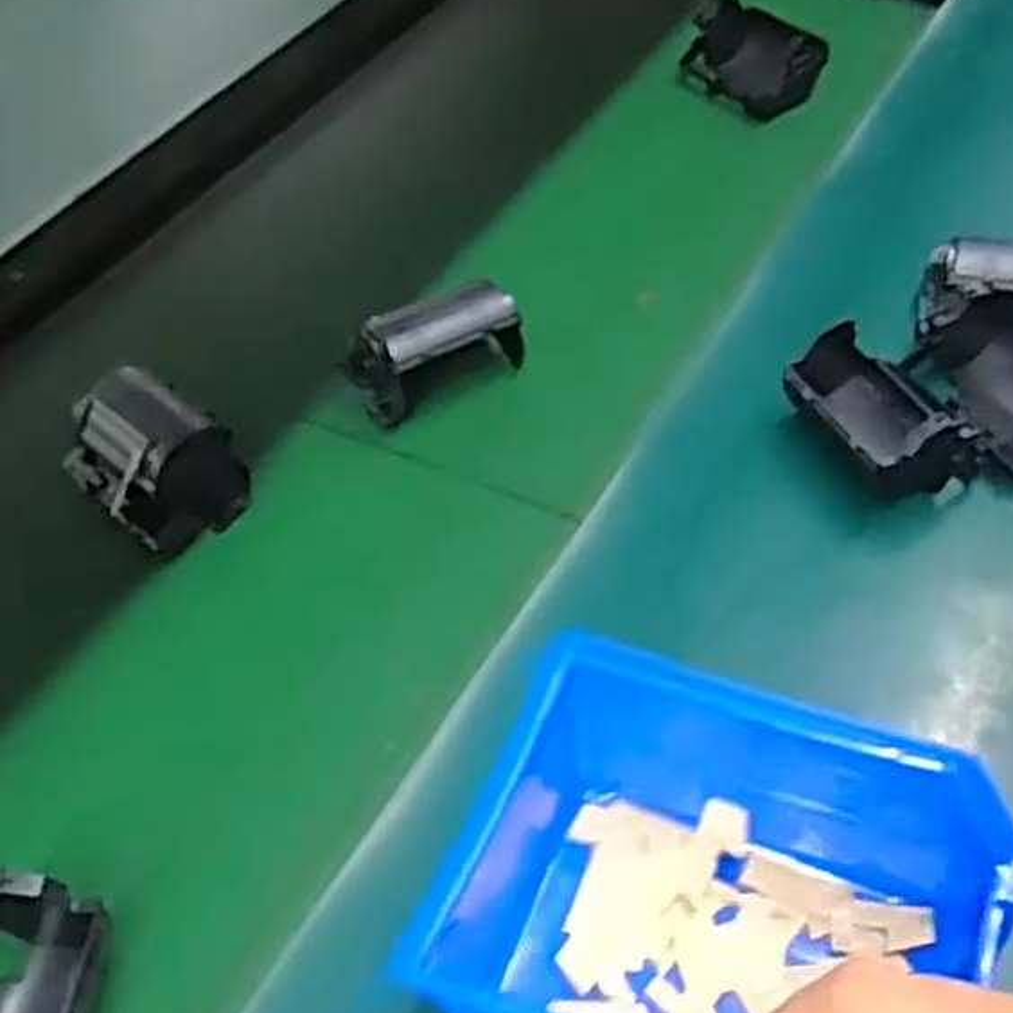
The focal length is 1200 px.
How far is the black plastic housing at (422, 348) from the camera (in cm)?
51.6
